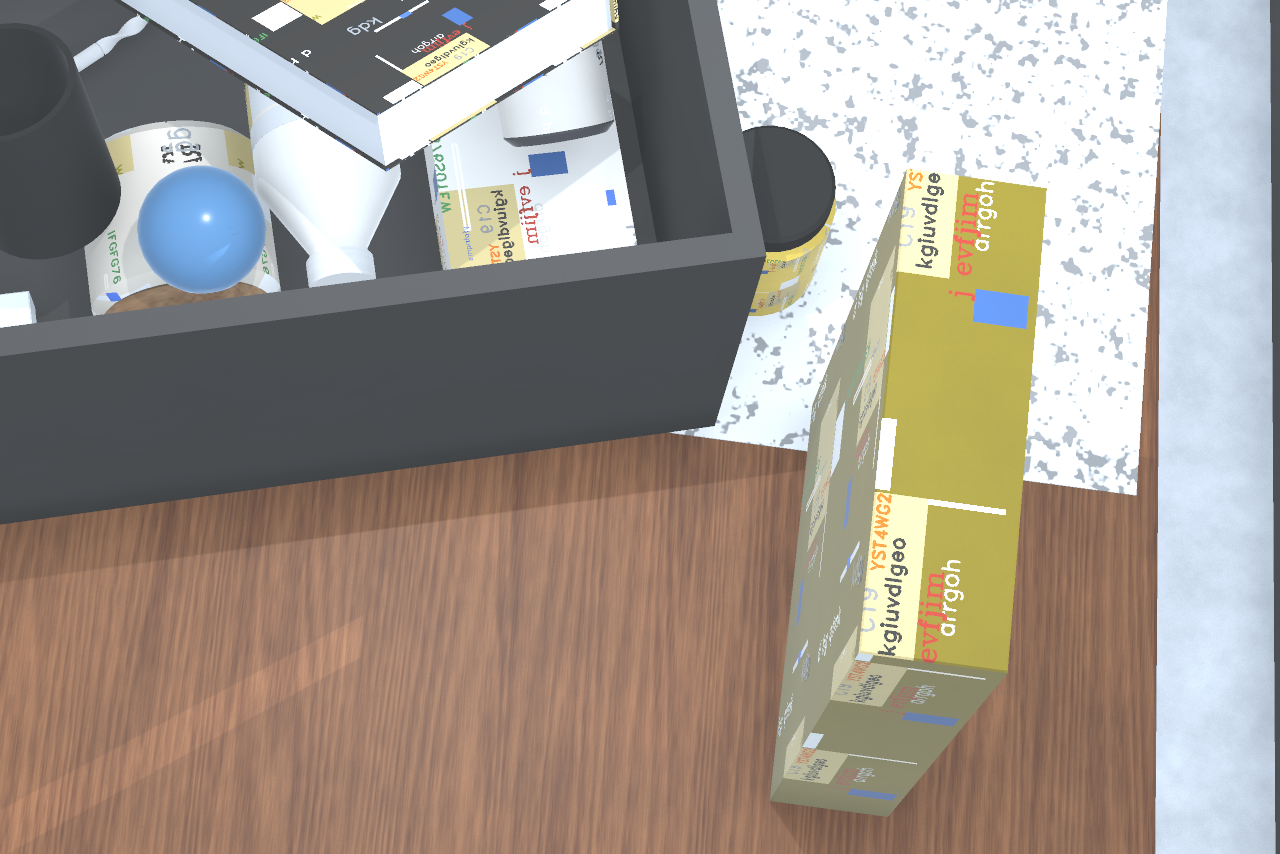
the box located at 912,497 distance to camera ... 1.1 metres
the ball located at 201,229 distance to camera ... 1.2 metres
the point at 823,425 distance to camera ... 1.3 metres
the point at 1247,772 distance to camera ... 2.0 metres
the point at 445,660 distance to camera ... 1.3 metres
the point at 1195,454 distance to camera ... 2.0 metres
